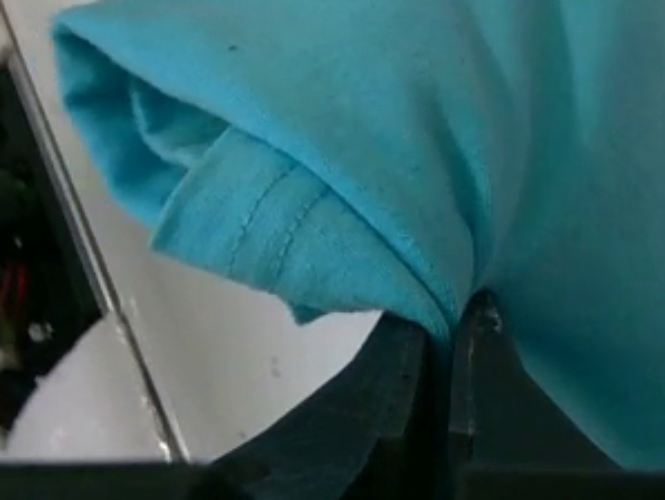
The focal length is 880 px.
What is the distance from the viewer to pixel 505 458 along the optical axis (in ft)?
0.251

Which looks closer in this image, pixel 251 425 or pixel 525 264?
pixel 525 264

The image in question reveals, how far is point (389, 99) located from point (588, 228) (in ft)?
0.179

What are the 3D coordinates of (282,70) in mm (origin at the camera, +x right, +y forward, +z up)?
(-7, 137, 28)

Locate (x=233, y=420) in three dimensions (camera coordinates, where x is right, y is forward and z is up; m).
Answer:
(-0.046, 0.441, -0.082)

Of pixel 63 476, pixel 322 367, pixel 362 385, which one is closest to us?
pixel 63 476

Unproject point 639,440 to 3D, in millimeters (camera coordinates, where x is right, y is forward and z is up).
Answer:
(60, 167, -38)

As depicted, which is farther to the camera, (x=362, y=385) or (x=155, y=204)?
(x=155, y=204)

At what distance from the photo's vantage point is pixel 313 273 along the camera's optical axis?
0.125 m

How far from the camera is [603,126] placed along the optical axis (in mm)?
173

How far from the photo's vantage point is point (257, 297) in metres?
0.431

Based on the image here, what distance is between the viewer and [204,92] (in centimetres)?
13.7

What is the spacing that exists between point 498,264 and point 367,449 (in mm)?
70

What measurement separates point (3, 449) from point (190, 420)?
7.02 inches

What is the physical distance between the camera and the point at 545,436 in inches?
3.22

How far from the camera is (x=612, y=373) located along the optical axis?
16.5 cm

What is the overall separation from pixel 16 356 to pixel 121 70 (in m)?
0.432

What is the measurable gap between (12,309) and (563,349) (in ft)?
1.521

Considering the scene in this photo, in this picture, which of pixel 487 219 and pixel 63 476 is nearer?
pixel 63 476

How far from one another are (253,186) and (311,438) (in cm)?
5.2

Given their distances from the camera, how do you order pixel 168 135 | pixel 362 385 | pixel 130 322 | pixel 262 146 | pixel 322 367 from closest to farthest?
pixel 362 385 < pixel 262 146 < pixel 168 135 < pixel 322 367 < pixel 130 322

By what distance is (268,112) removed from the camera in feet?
0.427

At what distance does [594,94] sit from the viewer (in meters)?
0.173
